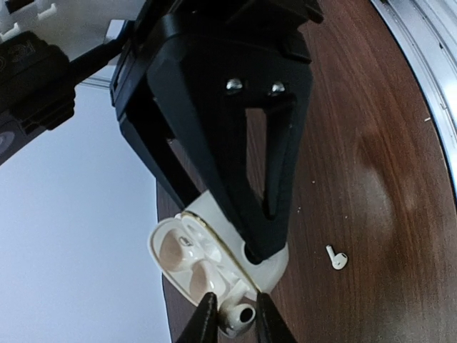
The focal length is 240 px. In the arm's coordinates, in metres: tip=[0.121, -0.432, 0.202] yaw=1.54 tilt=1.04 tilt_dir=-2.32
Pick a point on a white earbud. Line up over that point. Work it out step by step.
White earbud: at (237, 316)
Spot straight below the gripper: (237, 303)
Error right in the picture ≈ 0.010 m
Error up in the picture ≈ -0.001 m
Picture right, in the arm's axes = (cos(yaw), sin(yaw)) = (cos(1.54), sin(1.54)) = (0.031, 1.000)
Picture up, in the arm's axes = (-sin(yaw), cos(yaw)) = (-1.000, 0.031)
Move = error right × picture right + error up × picture up = 0.010 × (0.031, 1.000) + (-0.001) × (-1.000, 0.031) = (0.001, 0.010) m
New position = tip + move = (0.121, -0.432) + (0.001, 0.010) = (0.122, -0.422) m
Length of the move = √(0.001² + 0.010²) = 0.010 m
Lined up before the move (within 0.02 m)? 0.010 < 0.02, so yes
